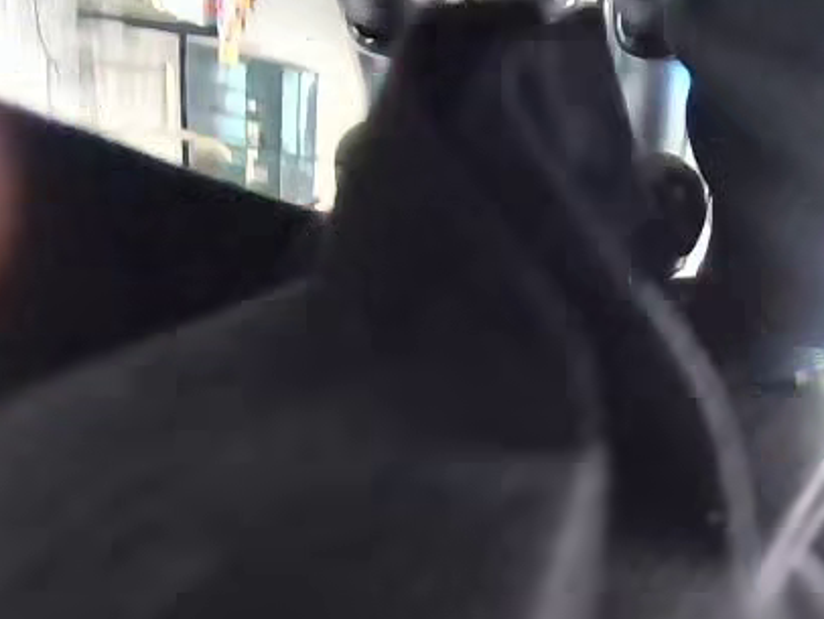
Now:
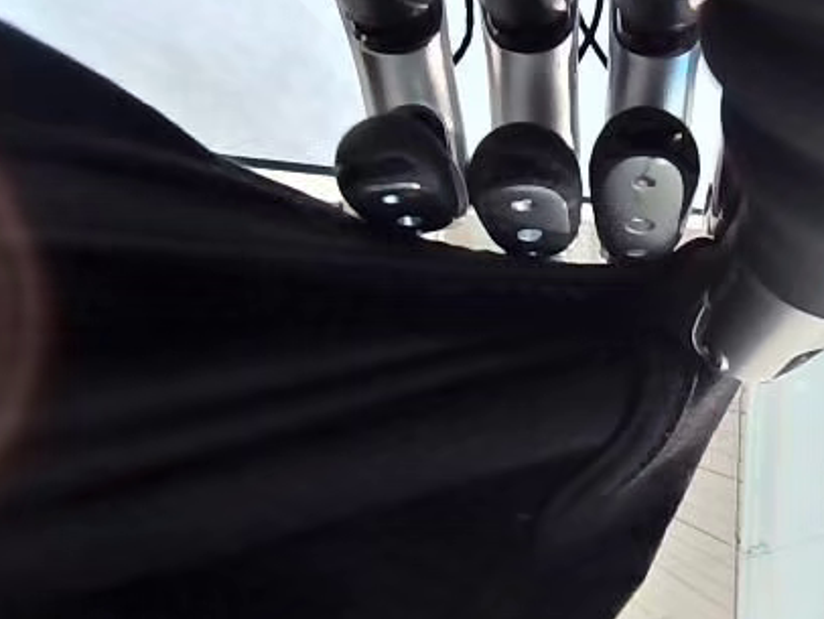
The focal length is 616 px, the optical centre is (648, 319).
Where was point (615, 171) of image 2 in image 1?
moved
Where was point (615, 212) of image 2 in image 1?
moved
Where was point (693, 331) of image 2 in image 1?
moved
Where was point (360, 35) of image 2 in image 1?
on the gripper
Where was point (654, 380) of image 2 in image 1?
moved
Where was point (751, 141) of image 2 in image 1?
on the gripper
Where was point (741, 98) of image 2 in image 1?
on the gripper
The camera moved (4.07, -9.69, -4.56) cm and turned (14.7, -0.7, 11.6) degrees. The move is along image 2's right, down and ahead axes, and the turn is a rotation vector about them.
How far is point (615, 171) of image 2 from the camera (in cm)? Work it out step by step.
In image 1: it moved, so can't triangulate
Depth by eye ≈ 10.4 cm
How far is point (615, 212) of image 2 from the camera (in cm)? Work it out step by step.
In image 1: it moved, so can't triangulate
Depth by eye ≈ 10.8 cm
